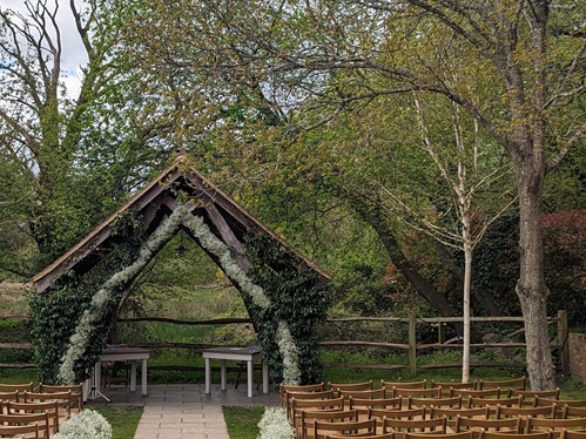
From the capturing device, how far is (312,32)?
50.1 ft

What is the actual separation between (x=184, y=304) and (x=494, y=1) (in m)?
19.2

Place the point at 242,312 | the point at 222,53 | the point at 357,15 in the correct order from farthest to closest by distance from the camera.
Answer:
the point at 242,312
the point at 357,15
the point at 222,53

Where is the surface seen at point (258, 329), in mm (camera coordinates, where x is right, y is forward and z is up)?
(-612, 15274, -1923)

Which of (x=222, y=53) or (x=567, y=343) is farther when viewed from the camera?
(x=567, y=343)

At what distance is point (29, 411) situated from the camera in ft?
30.9

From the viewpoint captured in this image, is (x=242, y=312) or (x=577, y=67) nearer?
(x=577, y=67)

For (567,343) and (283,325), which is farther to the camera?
(567,343)

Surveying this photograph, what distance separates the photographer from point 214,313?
29.8 m

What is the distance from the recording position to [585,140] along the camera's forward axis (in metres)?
18.4

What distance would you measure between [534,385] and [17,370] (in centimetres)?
1094

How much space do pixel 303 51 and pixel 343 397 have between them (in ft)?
21.9

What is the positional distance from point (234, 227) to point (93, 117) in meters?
6.60

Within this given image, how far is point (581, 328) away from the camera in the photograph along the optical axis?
18.9 meters

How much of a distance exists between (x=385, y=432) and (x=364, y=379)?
10331mm

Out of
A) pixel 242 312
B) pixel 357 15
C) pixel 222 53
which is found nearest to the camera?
pixel 222 53

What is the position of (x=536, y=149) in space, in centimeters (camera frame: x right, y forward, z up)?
(378, 1442, 111)

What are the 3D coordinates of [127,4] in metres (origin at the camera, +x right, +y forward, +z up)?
(-4.23, 21.80, 5.53)

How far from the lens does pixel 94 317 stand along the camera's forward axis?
14.7 meters

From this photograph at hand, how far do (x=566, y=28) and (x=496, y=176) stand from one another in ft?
10.1

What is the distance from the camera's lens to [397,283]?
22.5m

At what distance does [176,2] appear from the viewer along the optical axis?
47.5 feet

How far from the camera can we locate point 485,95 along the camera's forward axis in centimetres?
1744
